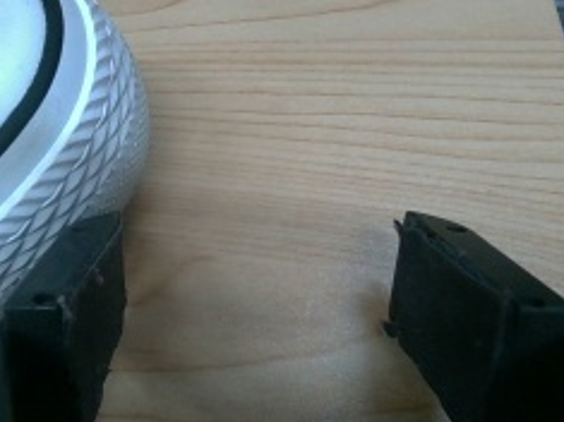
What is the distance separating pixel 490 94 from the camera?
0.147 meters

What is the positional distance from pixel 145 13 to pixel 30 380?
0.428ft

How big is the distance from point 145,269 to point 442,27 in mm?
112

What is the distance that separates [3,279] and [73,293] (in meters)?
0.032

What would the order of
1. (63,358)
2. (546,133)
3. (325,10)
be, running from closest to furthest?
(63,358)
(546,133)
(325,10)

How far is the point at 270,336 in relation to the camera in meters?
0.107

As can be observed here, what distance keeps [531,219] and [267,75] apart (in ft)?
0.247

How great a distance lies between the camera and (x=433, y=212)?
12.6 centimetres

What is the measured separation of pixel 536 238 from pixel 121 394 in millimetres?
95

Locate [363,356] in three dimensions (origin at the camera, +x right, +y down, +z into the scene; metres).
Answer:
(0.016, 0.029, 0.106)

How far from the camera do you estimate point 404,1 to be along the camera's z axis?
16.7cm

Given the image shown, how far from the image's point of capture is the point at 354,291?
114 mm

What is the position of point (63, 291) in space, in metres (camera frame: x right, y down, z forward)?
(-0.028, 0.010, 0.063)

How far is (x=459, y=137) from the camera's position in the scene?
138mm

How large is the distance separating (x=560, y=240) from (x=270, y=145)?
0.069 m

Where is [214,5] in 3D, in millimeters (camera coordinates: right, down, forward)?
(-21, -64, 164)

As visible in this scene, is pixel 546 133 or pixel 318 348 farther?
pixel 546 133

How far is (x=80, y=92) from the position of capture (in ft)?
0.283

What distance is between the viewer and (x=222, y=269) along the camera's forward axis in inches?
4.52

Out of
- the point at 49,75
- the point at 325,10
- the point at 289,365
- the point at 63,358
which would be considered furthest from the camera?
the point at 325,10

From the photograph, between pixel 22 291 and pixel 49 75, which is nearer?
pixel 22 291

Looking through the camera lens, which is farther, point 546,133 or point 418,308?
point 546,133

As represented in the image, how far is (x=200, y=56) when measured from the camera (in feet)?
0.497
